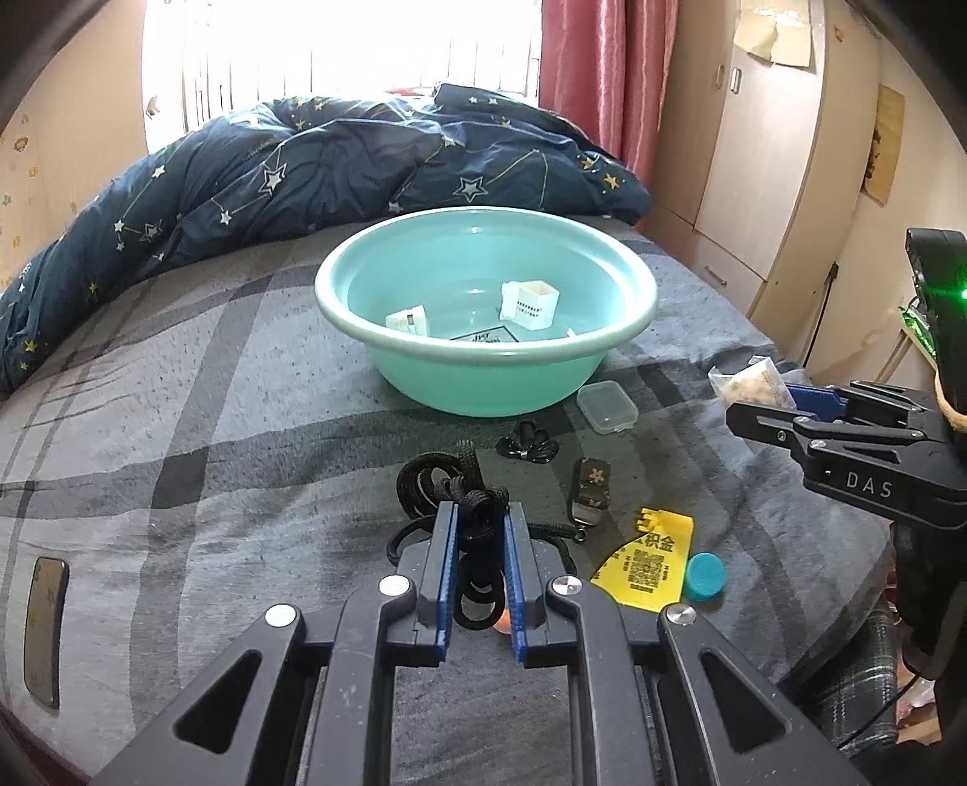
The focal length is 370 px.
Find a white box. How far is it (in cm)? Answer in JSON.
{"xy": [532, 303], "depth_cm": 34.6}
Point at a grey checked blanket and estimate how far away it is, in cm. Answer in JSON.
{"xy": [242, 424], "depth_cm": 26.6}
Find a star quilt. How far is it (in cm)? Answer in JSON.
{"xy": [333, 158], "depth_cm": 48.0}
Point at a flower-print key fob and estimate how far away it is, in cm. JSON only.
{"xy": [590, 490], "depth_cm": 22.6}
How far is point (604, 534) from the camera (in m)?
0.218
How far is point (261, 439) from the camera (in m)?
0.256
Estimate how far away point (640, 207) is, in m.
0.615
